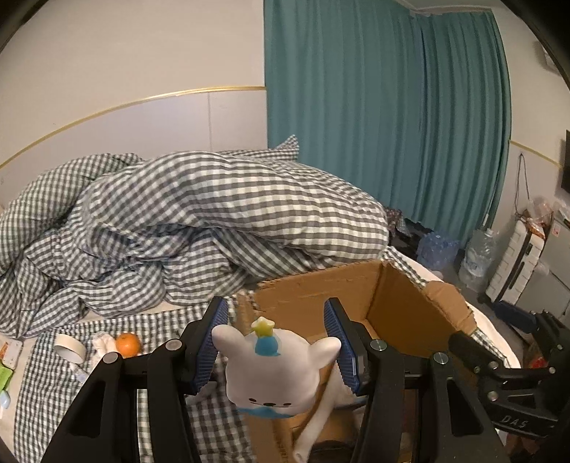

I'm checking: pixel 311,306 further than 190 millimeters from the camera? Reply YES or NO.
YES

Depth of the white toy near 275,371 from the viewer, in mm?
81

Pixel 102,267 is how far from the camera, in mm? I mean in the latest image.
387

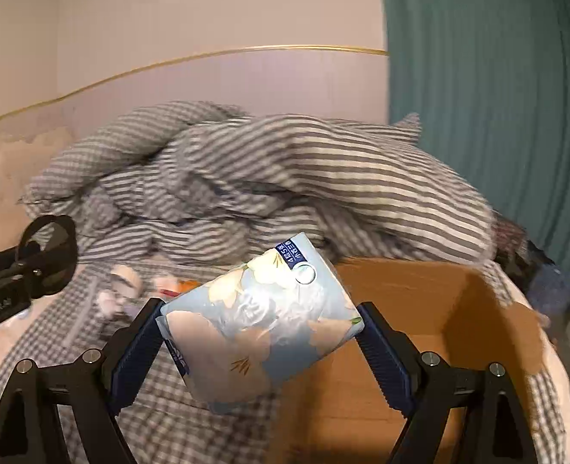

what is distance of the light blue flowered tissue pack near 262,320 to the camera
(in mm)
99

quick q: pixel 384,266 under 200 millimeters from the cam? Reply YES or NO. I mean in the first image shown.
NO

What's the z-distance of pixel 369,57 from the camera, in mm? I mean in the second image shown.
1068

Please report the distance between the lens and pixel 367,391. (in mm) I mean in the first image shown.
59

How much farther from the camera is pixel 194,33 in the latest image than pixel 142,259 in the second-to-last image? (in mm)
633

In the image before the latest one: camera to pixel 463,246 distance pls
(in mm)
1620

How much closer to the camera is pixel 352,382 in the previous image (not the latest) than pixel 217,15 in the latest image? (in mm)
916

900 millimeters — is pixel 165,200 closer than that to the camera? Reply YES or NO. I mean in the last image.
YES

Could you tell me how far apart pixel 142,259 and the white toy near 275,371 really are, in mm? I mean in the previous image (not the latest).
436

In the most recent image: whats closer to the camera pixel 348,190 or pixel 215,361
pixel 215,361

